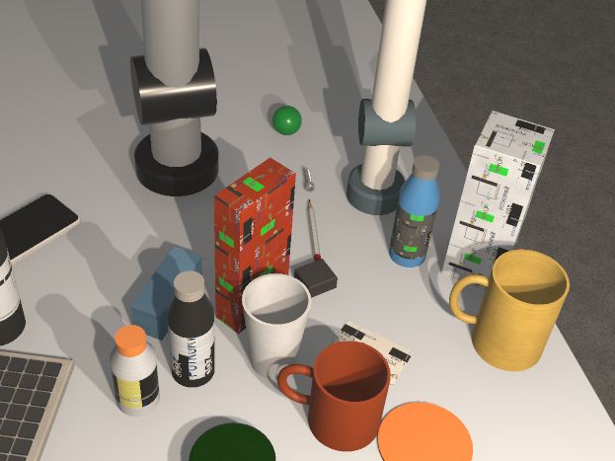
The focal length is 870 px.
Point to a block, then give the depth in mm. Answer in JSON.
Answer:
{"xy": [162, 292], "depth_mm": 977}

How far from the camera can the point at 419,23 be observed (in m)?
0.968

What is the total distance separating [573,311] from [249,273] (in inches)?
55.62

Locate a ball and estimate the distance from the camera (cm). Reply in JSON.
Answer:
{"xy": [286, 120], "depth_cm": 122.8}

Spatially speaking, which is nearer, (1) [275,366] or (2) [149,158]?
(1) [275,366]

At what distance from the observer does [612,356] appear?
6.737ft

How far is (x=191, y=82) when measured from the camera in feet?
3.459

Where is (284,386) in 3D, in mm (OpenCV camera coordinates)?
(-24, 162, 901)

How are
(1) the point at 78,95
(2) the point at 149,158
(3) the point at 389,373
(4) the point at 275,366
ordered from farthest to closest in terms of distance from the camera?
(1) the point at 78,95 > (2) the point at 149,158 > (4) the point at 275,366 > (3) the point at 389,373

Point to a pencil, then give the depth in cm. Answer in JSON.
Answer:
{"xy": [314, 232], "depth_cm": 111.0}

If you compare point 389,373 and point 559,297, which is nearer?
point 389,373

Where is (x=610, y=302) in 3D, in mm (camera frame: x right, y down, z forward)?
(760, 181, 2176)

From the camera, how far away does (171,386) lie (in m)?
0.940

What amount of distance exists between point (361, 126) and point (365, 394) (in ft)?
1.109

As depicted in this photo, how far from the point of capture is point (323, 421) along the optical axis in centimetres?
87.5

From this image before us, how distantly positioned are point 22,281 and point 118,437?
0.826 ft

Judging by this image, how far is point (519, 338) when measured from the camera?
3.091 feet

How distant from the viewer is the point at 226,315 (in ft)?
3.251

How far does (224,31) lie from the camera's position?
1443 mm

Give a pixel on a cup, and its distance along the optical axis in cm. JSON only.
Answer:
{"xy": [277, 308], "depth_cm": 95.3}
